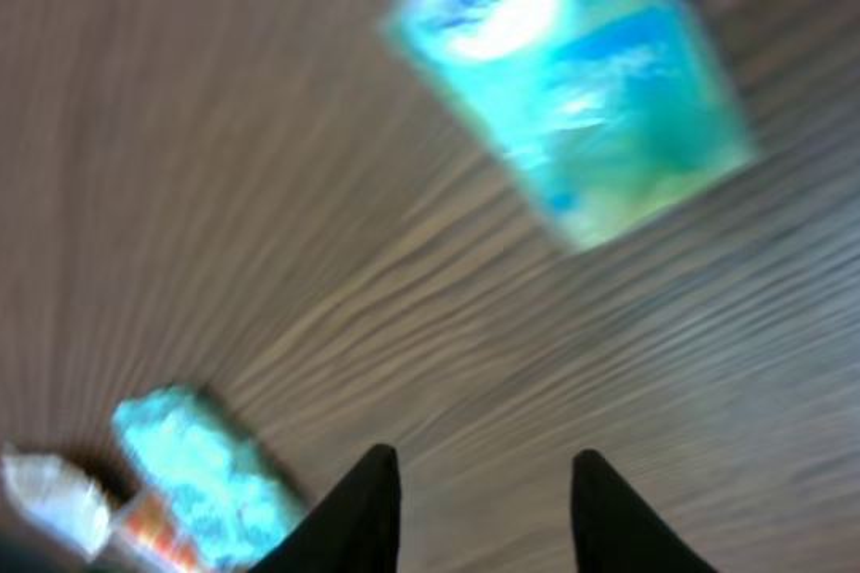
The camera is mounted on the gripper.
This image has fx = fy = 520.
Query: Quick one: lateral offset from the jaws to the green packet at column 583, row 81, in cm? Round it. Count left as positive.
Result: -2
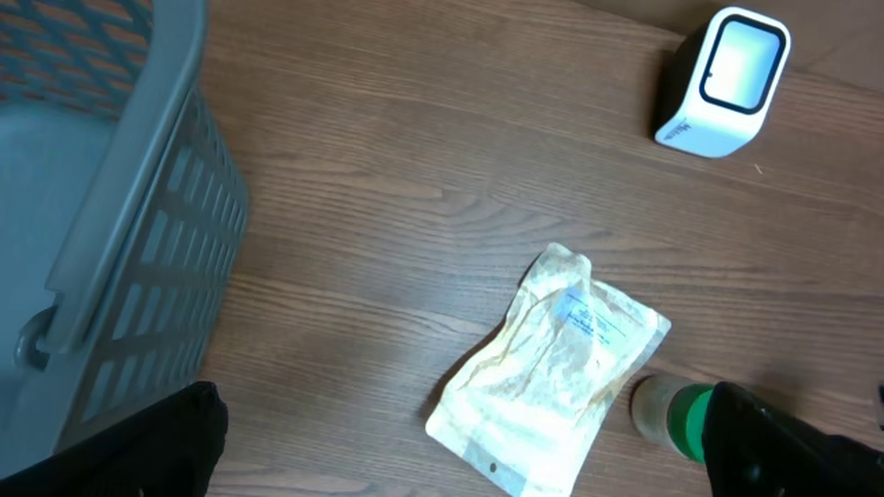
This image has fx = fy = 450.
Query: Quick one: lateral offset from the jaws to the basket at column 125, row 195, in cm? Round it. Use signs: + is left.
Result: 11
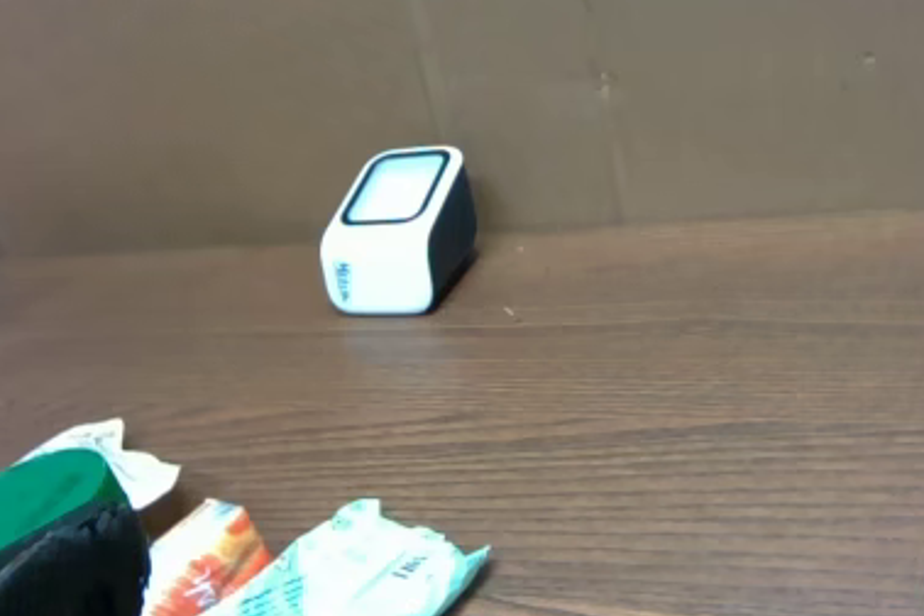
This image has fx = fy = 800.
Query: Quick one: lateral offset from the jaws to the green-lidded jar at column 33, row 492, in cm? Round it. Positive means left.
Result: 21
